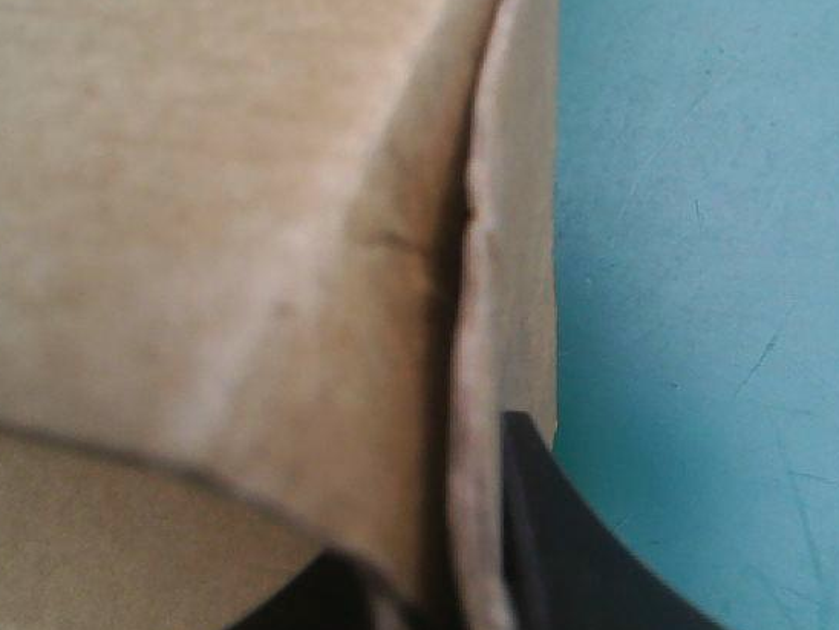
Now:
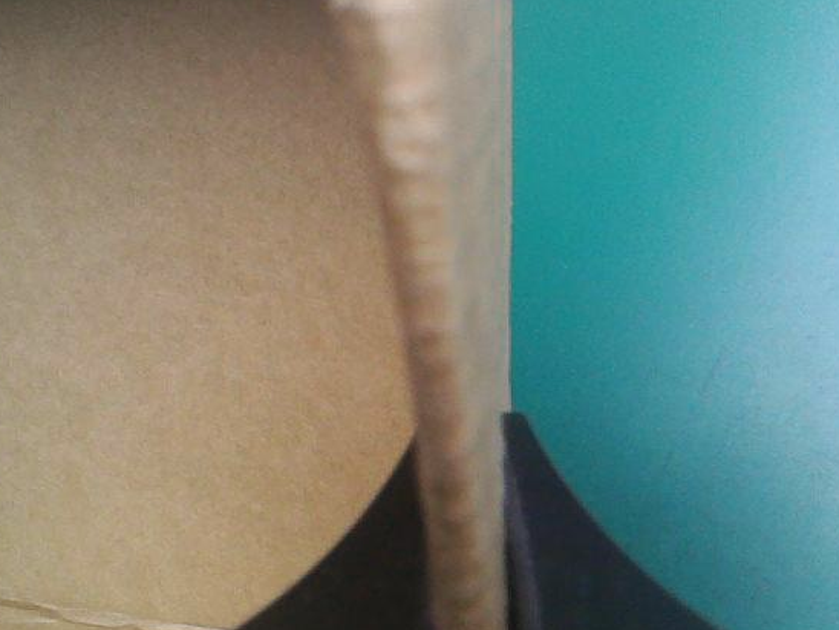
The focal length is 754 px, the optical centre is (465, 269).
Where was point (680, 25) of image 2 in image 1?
out of view
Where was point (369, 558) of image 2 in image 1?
on the gripper
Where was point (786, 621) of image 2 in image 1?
[596, 246]
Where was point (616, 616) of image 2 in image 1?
on the gripper
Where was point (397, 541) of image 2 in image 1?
on the gripper
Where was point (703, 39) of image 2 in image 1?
out of view
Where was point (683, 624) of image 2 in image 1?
on the gripper
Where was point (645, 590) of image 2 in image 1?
on the gripper
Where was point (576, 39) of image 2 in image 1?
out of view
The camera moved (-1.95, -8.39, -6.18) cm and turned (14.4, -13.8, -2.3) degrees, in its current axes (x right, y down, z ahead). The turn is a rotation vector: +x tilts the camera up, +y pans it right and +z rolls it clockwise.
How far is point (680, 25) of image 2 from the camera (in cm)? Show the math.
In image 1: out of view, so can't triangulate
Estimated depth ~ 43.3 cm
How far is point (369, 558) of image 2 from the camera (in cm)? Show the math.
In image 1: it moves with the camera, so can't triangulate
Estimated depth ~ 7.8 cm
